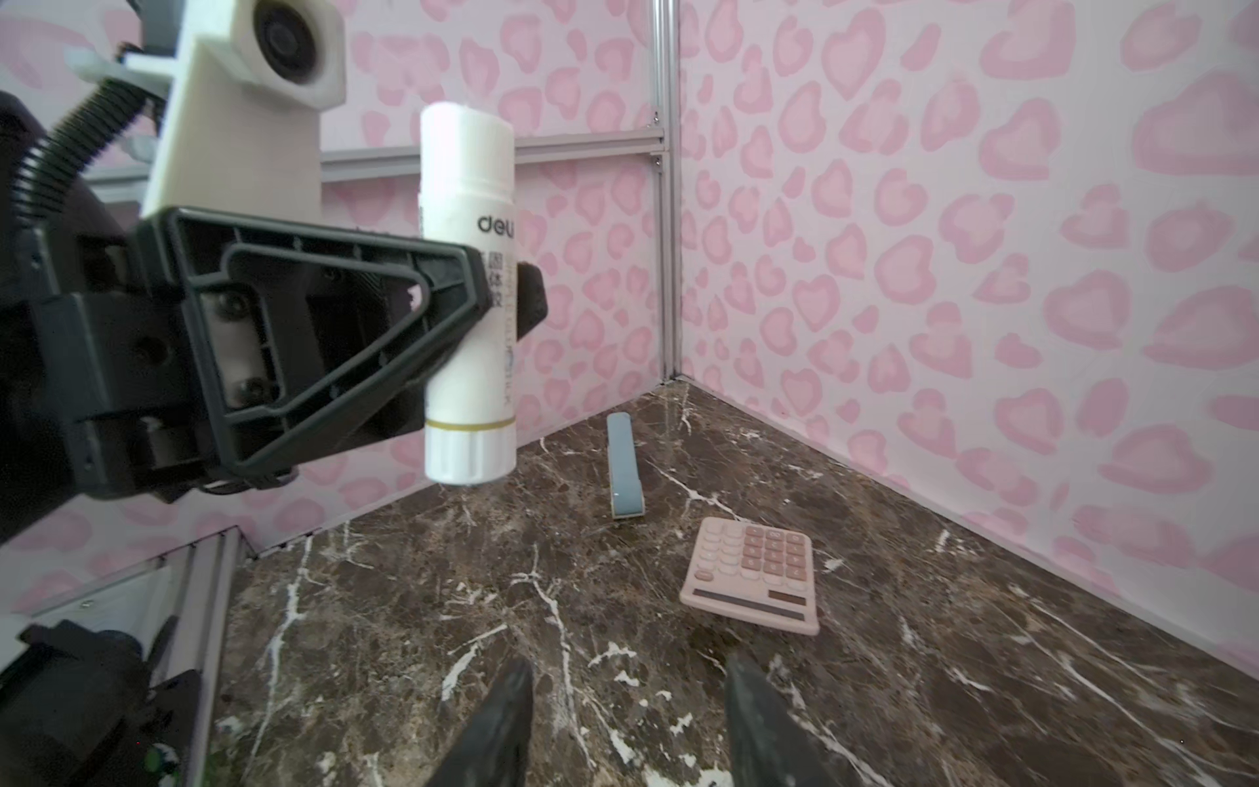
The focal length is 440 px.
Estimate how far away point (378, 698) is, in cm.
38.4
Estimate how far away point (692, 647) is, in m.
0.40
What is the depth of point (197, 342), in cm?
11.1
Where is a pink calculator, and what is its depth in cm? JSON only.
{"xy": [749, 575], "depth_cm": 43.5}
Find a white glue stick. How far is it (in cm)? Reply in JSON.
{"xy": [465, 138], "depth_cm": 10.7}
